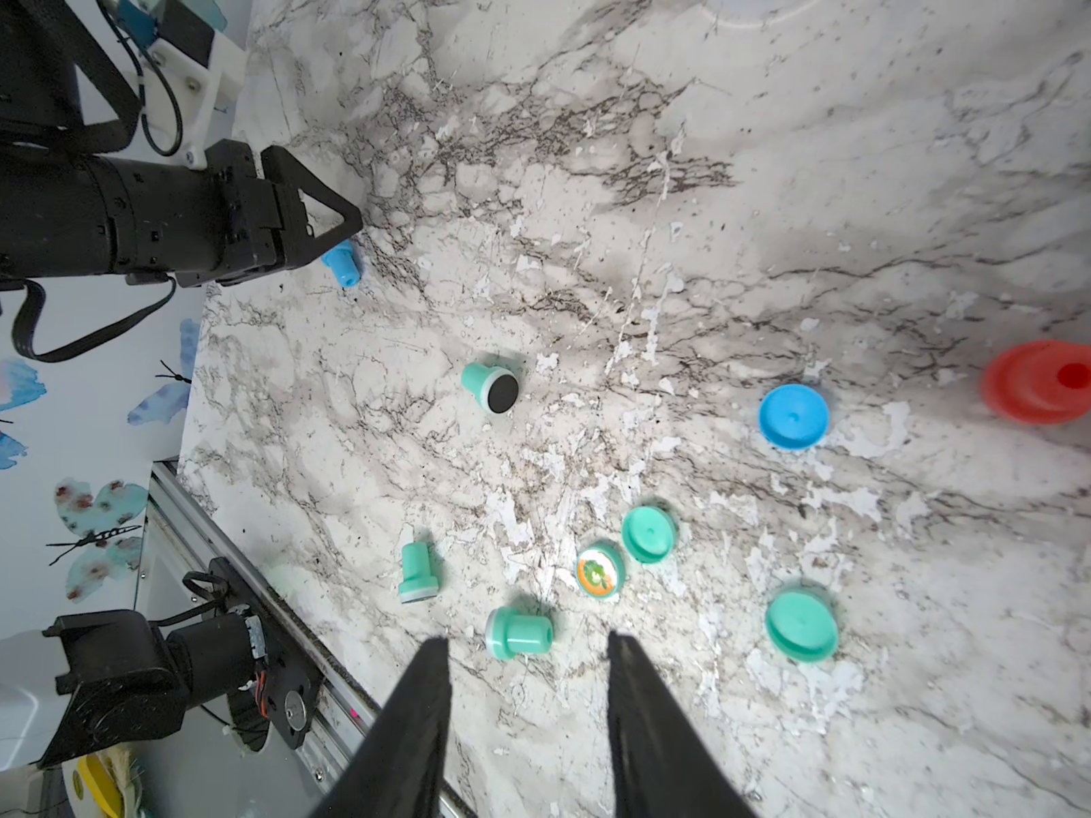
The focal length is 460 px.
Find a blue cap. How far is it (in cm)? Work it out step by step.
Location: (792, 416)
Endpoints: (794, 384), (794, 450)
Size in the image = 450 - 384 = 66 px
Physical size: about 2.7 cm
Distance from the camera = focal length * physical size / size in the image = 460 * 2.7 / 66 = 18.8 cm
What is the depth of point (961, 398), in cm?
17.2
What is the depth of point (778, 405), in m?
0.20
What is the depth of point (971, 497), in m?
0.17
